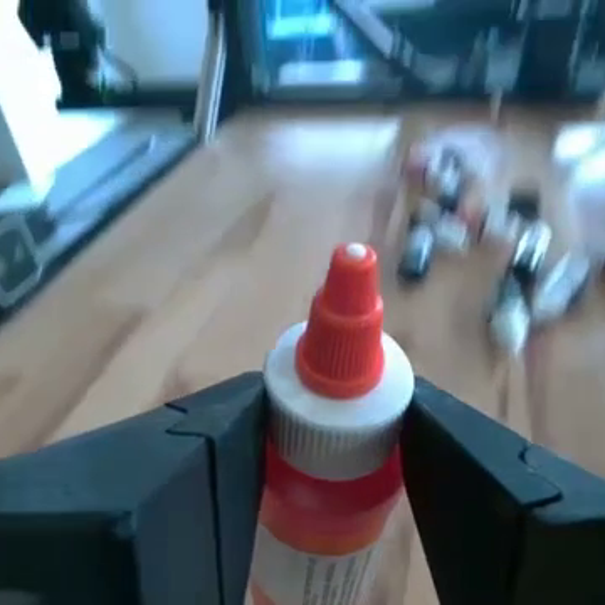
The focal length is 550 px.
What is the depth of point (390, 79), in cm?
64.4
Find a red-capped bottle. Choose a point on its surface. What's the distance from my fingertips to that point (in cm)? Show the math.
Where the fingertips would meet: pixel (338, 395), depth ≈ 10.9 cm
Red-capped bottle: pixel (336, 363), depth ≈ 8.8 cm
Forward = object depth − fingertip depth = 8.8 − 10.9 = -2.1 cm
Right of the fingertips ≈ -0.2 cm
Down from the fingertips ≈ -0.9 cm
Total distance = √(forward² + right² + down²) = √((-2.1)² + (-0.2)² + (-0.9)²) = 2.3 cm
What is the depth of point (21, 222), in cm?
36.4
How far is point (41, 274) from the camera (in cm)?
38.2
